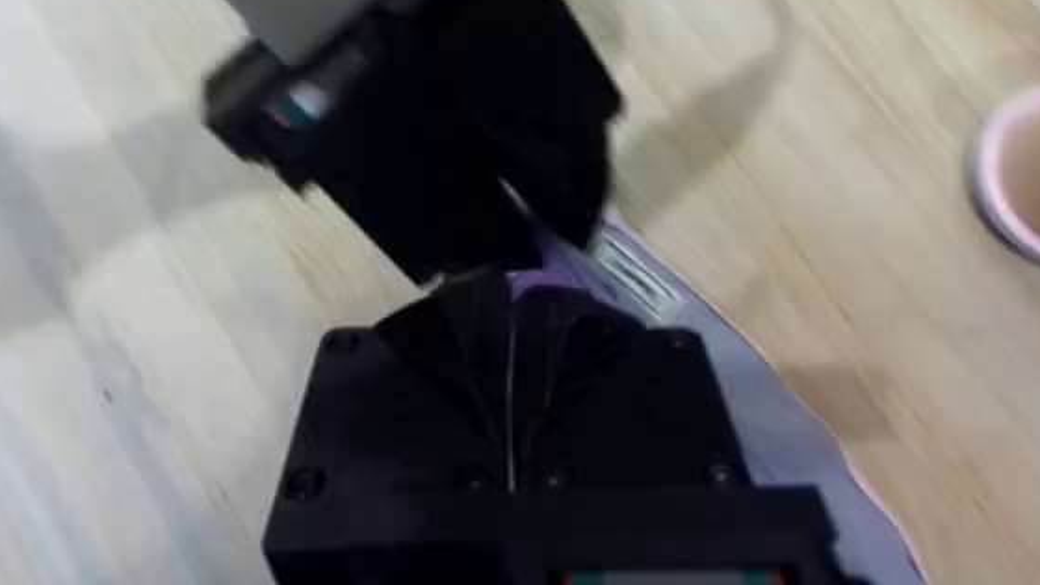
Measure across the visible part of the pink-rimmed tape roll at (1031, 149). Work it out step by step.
Actual size ≈ 7.6 cm
Edge pixels: (1030, 90), (1030, 257)
Apparent size = 257 - 90 = 167 px
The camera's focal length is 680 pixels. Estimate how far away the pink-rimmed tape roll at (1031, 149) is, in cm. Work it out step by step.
Depth = focal length × actual size / apparent size = 680 × 7.6 / 167 = 30.9 cm
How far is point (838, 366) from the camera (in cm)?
30.4
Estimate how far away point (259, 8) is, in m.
0.142
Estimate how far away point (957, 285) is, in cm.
30.6
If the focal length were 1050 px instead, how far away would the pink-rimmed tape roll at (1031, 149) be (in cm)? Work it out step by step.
Depth = focal length × actual size / apparent size = 1050 × 7.6 / 167 = 47.8 cm
